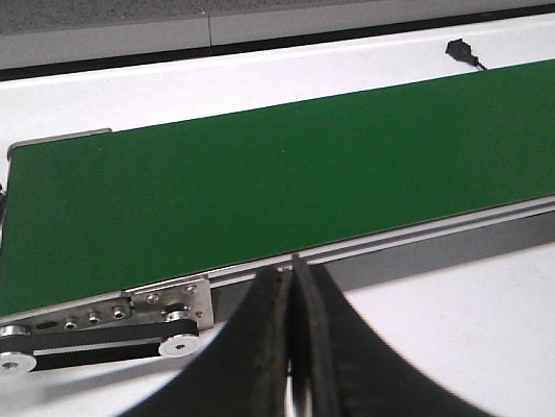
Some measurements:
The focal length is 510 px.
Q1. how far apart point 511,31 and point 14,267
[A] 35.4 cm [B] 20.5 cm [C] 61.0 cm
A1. C

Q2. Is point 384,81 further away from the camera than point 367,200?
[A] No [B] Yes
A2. B

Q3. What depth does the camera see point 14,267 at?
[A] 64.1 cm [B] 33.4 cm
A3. B

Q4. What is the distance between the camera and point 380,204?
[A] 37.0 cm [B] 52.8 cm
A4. A

